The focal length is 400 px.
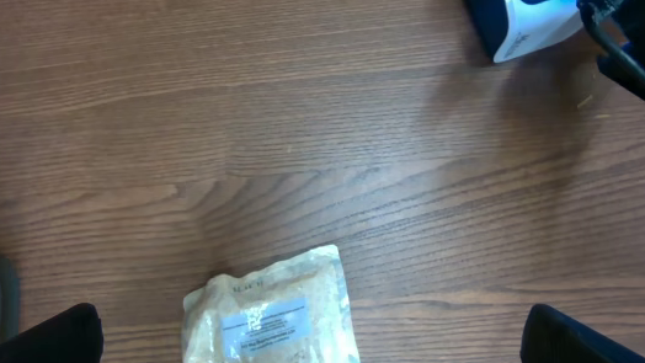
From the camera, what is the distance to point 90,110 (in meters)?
0.367

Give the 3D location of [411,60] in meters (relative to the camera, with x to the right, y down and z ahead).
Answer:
(0.085, -0.116, 0.388)

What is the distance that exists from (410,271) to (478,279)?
62 mm

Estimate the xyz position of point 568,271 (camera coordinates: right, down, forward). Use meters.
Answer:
(0.223, 0.082, 0.369)

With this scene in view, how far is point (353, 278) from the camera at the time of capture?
357 millimetres

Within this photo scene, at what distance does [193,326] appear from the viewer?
0.324 metres

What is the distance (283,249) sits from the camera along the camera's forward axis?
0.358 meters

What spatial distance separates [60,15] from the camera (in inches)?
14.86

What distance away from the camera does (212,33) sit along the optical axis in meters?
0.382

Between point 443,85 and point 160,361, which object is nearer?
point 160,361

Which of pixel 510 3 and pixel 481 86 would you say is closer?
pixel 510 3

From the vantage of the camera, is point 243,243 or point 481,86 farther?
point 481,86

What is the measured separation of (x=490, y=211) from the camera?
0.372m

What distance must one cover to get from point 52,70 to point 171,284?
23.5 cm

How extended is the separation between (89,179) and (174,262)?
0.111m

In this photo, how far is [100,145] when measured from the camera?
36.2 cm

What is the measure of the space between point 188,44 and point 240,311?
253 millimetres

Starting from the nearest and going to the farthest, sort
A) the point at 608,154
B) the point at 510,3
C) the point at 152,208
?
the point at 510,3 → the point at 152,208 → the point at 608,154

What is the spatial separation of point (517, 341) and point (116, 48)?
409 mm

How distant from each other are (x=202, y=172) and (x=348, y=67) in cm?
17.0

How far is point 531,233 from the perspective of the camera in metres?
0.372

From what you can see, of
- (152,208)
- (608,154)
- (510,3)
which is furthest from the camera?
(608,154)

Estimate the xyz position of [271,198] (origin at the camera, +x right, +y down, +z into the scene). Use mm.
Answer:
(-47, 16, 364)
